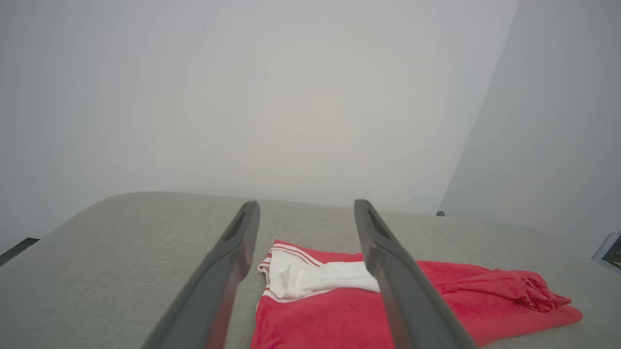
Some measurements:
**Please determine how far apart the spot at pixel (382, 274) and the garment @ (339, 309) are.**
About 8.0 in.

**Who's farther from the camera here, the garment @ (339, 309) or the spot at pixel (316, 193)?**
The spot at pixel (316, 193).

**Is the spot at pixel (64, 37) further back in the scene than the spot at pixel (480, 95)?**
Nope.

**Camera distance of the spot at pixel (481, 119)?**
About 26.6 in.

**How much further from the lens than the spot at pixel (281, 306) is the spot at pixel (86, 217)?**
About 6.0 in.

